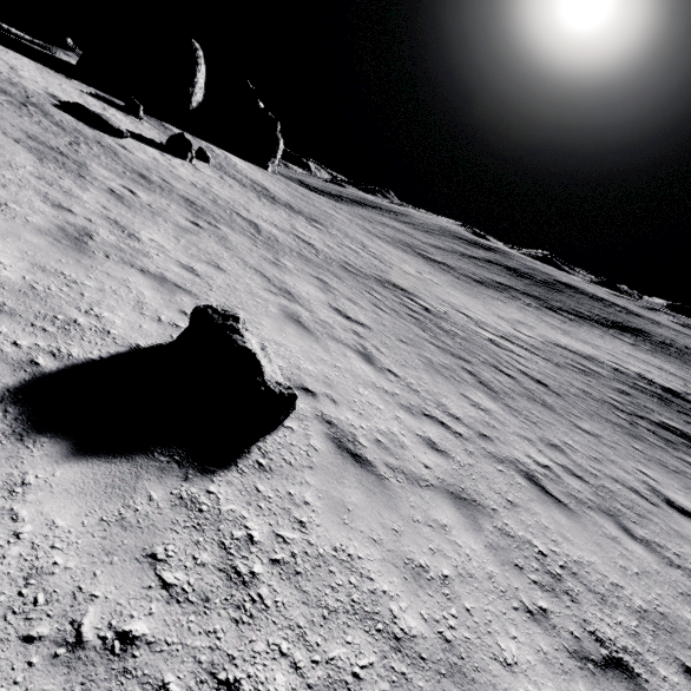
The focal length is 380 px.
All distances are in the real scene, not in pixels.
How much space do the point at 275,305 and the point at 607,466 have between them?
9.27 m

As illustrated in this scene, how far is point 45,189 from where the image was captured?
25.0 ft

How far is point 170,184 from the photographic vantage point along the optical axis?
14.3 meters

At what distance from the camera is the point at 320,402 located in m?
5.73

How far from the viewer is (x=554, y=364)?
18748mm

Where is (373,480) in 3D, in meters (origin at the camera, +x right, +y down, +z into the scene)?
(0.35, 1.68, 4.69)

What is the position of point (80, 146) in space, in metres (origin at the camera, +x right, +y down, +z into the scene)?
(-8.25, -6.21, 12.05)

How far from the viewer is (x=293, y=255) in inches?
571

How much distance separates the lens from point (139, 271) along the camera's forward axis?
656 cm

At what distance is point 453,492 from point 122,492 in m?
4.18

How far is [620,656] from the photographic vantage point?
4.06 m

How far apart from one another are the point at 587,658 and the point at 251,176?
36253 mm

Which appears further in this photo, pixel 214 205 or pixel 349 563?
pixel 214 205

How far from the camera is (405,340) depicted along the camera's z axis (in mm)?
11378

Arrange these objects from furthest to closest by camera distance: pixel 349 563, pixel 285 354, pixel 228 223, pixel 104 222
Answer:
pixel 228 223, pixel 104 222, pixel 285 354, pixel 349 563

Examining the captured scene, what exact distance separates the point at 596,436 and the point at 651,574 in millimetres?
6132

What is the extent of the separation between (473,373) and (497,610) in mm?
8439

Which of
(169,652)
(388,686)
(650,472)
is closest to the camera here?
(169,652)

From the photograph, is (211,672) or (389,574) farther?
(389,574)

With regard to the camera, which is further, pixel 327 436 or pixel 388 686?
pixel 327 436

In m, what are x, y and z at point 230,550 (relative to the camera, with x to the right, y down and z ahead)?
(-0.90, 1.62, 3.00)

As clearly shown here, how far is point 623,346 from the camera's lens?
32.5m

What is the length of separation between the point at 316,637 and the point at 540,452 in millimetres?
7333
